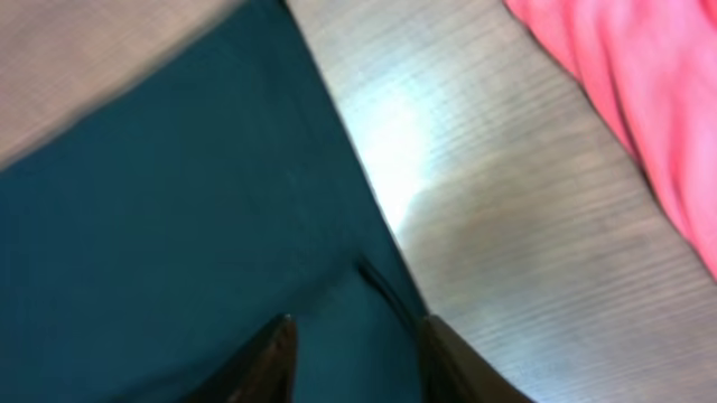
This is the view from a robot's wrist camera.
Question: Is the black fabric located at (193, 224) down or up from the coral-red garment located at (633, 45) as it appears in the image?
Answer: down

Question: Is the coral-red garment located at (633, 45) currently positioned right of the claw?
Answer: yes

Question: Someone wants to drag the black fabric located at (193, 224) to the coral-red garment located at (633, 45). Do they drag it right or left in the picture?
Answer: right

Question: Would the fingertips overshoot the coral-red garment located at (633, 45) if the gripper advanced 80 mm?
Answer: no

